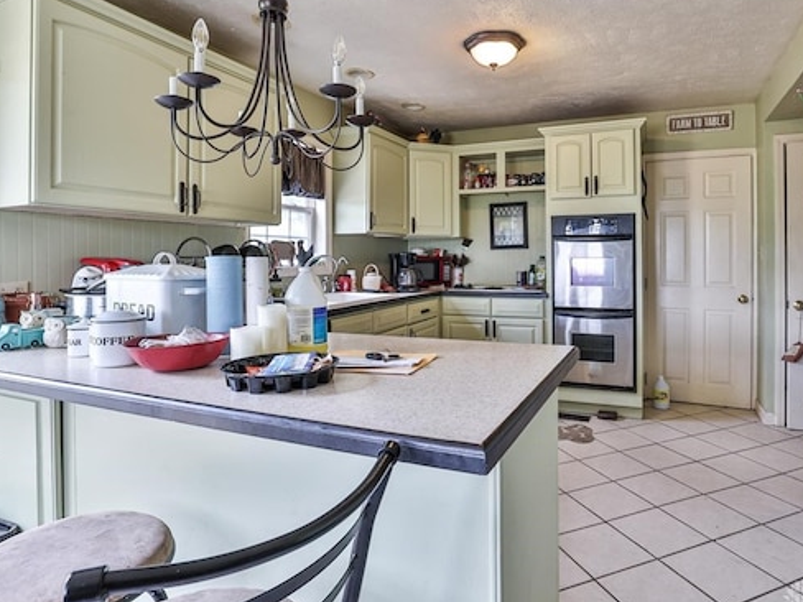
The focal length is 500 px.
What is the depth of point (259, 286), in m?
1.469
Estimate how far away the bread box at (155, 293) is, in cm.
147.1
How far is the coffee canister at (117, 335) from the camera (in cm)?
126.8
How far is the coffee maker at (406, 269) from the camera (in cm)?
436.3
